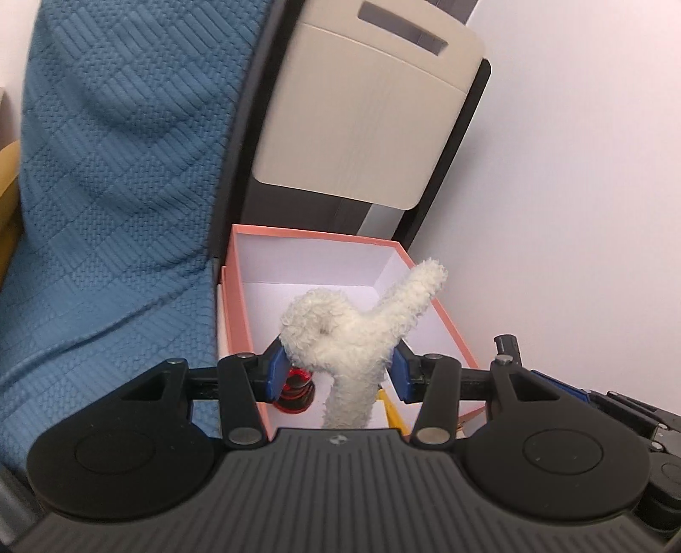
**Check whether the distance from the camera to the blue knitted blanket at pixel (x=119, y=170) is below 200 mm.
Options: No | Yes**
No

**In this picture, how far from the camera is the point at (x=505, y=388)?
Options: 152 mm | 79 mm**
79 mm

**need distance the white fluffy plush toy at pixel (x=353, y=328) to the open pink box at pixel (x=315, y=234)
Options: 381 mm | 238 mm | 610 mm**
381 mm

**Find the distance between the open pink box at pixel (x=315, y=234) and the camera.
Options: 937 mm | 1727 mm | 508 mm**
508 mm

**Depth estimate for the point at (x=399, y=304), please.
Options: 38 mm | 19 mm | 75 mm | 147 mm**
147 mm

